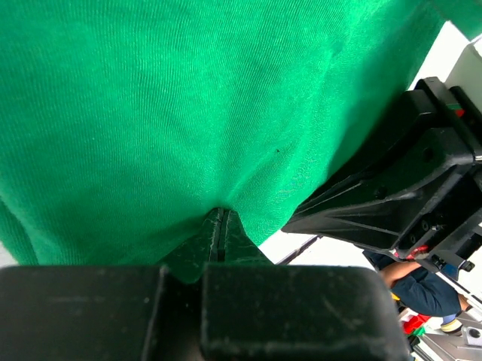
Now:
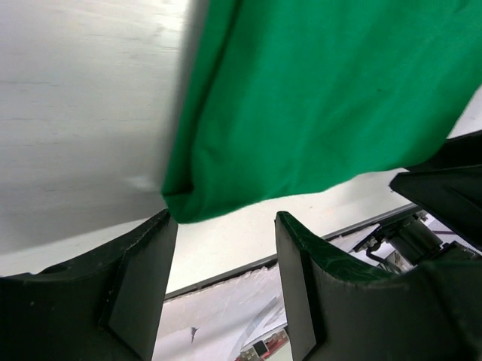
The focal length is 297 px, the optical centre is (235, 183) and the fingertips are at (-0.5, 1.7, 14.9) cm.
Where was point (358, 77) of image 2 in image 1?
[243, 154]
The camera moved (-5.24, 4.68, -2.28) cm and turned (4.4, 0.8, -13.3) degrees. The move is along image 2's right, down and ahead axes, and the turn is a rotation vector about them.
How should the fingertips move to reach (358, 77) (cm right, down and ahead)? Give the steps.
Match in image 1: (243, 154)
Lens distortion: small
With the camera's turn undone = (243, 154) rotated by (-4.4, -0.8, 13.3) degrees = (243, 179)
Parallax in x = 243 - 358 = -115 px
Pixels from centre = 243 - 235 = 8 px
Depth = (focal length * move right - pixels from centre * move ahead) / parallax = (297 * (-5.24) - 8 * (-2.28)) / (-115) = (-1556.28 - (-18.24)) / (-115) = -1538.04 / (-115) = 13.4 cm
Right of the camera = (x - centre x) * depth / focal length = (358 - 235) * 13.4 / 297 = 5.5 cm
Down from the camera = (y - centre y) * depth / focal length = (77 - 183) * 13.4 / 297 = -4.8 cm
From the fingertips = (right, down, depth) - fingertips = (5.5, -4.8, 13.4) - (-0.5, 1.7, 14.9) = (6.0, -6.5, -1.5) cm
If I closed now, would that point be between the fingertips? no
